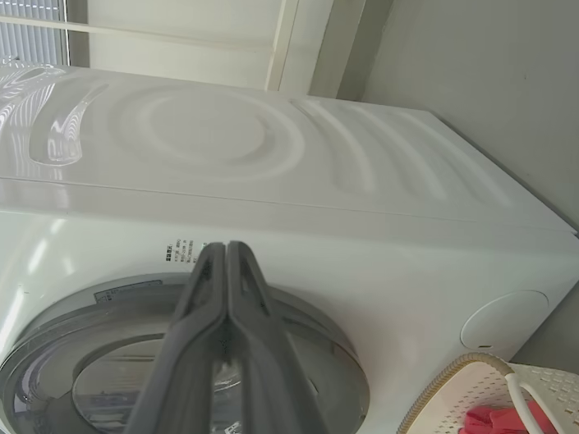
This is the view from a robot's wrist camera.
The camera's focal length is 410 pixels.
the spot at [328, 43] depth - 136 cm
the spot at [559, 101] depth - 65 cm
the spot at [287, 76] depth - 143 cm
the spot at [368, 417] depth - 60 cm
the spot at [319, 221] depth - 47 cm
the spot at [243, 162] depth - 55 cm
